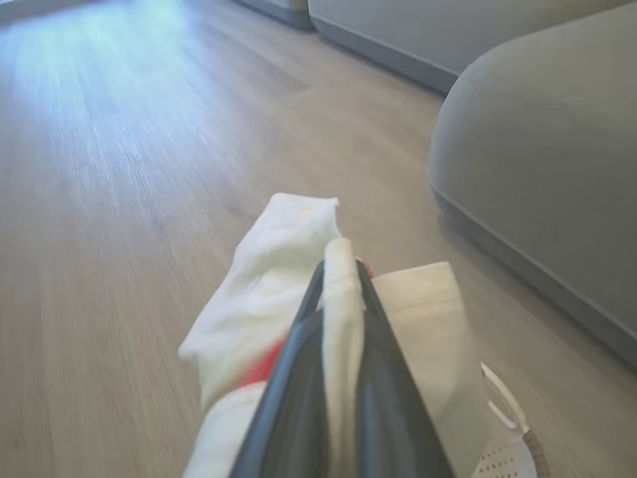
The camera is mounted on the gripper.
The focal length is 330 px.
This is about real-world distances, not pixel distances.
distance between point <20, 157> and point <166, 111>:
46 cm
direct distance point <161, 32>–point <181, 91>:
85 cm
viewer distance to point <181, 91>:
128 cm
